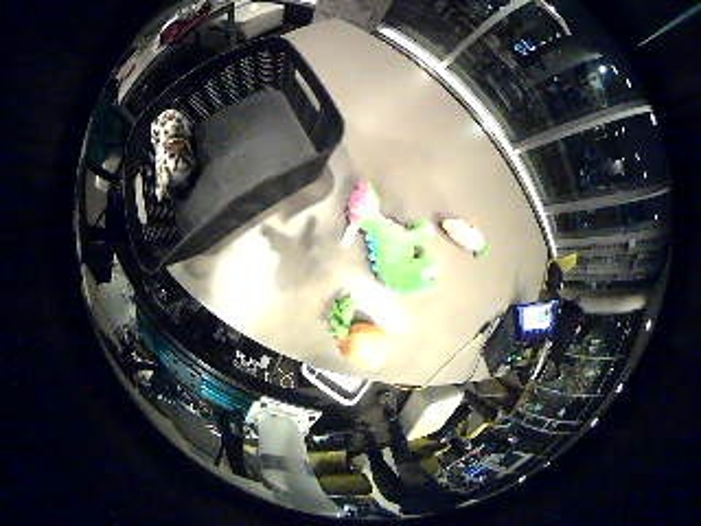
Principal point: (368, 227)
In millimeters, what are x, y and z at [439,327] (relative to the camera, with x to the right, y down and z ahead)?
(193, 307, 389)

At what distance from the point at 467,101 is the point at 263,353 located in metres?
2.201

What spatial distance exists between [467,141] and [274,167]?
60.2 cm

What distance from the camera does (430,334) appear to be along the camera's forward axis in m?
0.377

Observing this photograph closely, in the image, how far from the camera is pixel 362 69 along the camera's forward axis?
37.8 cm

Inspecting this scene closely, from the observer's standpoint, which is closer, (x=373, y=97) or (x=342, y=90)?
(x=342, y=90)

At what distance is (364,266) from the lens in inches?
13.11

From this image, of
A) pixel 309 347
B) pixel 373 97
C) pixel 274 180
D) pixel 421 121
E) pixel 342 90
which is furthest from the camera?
pixel 421 121

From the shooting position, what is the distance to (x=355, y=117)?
35.6cm

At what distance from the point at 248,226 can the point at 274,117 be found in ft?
0.778

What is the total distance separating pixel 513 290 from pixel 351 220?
31.89 inches

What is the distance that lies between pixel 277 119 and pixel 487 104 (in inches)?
91.29

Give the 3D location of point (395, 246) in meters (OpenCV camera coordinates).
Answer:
(0.044, 0.049, 0.291)

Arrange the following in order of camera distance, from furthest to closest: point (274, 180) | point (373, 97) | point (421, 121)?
point (421, 121) → point (373, 97) → point (274, 180)

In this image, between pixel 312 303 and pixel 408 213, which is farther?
pixel 408 213

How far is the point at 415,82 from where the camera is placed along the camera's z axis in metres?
0.441

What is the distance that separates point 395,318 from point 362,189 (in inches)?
11.86

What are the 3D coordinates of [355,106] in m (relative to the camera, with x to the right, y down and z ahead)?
(-0.038, -0.283, 0.359)

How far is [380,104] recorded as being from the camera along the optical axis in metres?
0.384

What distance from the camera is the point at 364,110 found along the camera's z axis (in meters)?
0.367

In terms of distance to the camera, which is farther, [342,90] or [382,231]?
[342,90]

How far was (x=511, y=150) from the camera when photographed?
1412 millimetres

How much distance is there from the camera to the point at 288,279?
0.277 m
